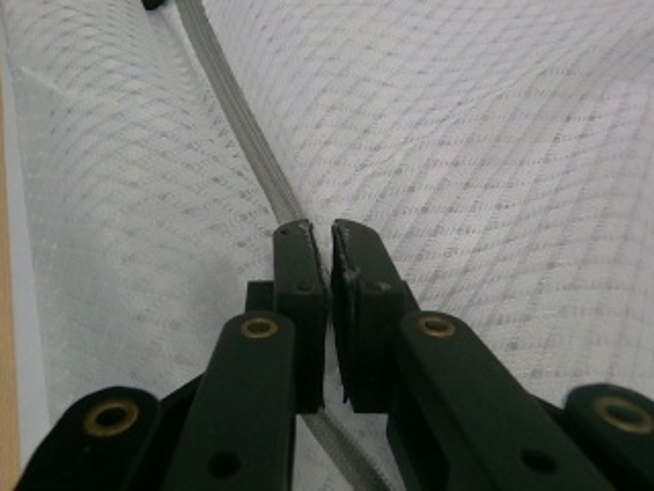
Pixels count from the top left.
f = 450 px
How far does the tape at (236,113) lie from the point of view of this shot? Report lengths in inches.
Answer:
Approx. 6.3in
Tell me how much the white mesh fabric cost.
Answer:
I can't tell what the fabric cost from the photo.
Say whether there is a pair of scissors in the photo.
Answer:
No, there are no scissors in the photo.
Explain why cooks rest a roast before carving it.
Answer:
Resting lets the meat hold on to more of its juices when it is cut.
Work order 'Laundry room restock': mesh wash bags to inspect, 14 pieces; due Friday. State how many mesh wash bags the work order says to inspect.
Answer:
The work order says to inspect 14 pieces.
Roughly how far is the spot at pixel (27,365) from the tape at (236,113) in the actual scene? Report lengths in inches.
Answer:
Approx. 4.7in
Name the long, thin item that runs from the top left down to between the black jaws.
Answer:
A grey zipper-like strip
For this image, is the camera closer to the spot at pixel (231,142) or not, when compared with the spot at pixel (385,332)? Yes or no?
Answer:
No
